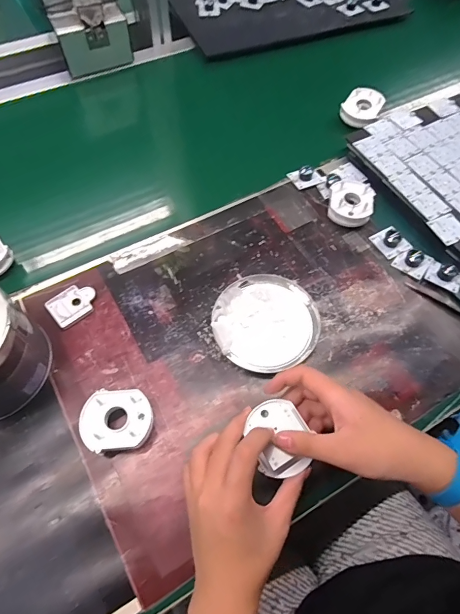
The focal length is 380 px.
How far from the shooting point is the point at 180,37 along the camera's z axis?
31.01 inches

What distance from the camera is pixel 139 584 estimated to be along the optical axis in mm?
349

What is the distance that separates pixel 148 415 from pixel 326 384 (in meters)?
0.186

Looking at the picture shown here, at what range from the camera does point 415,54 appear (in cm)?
83.9

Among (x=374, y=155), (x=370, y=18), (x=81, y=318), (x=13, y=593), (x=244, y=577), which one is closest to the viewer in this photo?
(x=244, y=577)

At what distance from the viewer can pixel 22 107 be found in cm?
85.2

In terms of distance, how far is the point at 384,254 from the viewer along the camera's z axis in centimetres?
53.0

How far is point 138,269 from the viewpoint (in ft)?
1.677

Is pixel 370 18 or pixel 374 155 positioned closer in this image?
pixel 374 155

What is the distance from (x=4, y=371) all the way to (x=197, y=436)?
0.209 meters

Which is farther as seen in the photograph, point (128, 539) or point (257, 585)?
point (128, 539)

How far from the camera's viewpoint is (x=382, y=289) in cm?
50.1

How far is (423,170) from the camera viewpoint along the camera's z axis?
1.873 ft

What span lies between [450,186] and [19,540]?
0.685m

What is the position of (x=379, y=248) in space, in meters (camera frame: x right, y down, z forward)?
(0.208, -0.082, 0.533)

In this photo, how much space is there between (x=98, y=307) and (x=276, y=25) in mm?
723

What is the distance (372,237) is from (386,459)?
1.064 ft

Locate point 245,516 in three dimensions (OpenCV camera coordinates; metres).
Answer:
(0.013, 0.168, 0.307)

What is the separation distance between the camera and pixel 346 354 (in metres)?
0.460

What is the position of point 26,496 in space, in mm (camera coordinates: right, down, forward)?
(-205, 191, 385)

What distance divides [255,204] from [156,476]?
0.388 m

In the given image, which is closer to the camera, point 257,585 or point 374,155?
point 257,585

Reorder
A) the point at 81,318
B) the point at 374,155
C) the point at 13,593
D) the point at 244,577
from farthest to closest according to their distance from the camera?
the point at 374,155
the point at 81,318
the point at 13,593
the point at 244,577
